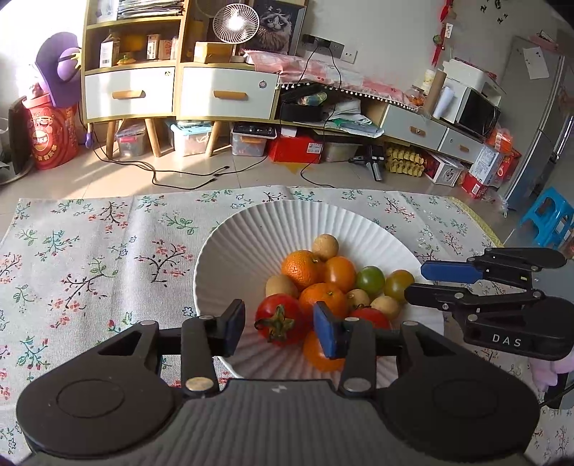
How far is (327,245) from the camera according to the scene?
236mm

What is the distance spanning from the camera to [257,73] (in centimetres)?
83.1

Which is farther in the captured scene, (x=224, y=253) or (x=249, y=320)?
(x=224, y=253)

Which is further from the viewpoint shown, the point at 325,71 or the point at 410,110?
the point at 410,110

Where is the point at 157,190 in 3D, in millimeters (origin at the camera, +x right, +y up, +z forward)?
(-416, 187, 836)

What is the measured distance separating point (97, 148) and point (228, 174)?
2.018 ft

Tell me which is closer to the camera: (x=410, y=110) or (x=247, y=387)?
(x=247, y=387)

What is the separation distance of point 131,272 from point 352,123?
3.567 feet

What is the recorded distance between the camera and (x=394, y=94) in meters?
1.04

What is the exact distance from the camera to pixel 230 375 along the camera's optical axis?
168 mm

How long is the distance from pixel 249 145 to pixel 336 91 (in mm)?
451

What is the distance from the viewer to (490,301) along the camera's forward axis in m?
0.13

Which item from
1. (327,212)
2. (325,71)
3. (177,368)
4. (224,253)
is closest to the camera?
(177,368)

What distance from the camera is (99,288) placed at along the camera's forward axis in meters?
0.19

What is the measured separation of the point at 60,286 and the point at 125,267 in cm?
7.0

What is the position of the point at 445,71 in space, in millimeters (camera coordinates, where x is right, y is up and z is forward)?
(992, 1036, 1106)

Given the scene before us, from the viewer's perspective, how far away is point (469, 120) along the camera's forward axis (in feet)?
3.75

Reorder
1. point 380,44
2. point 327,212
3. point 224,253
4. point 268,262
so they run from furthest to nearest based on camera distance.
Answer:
point 380,44
point 327,212
point 268,262
point 224,253

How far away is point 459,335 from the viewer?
0.23 metres

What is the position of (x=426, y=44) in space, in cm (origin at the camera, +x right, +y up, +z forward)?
(85.5, 116.6, 104.2)

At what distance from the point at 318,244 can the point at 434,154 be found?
154.6 cm

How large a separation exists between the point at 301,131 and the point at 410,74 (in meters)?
0.82

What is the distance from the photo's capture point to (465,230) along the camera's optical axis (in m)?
0.40
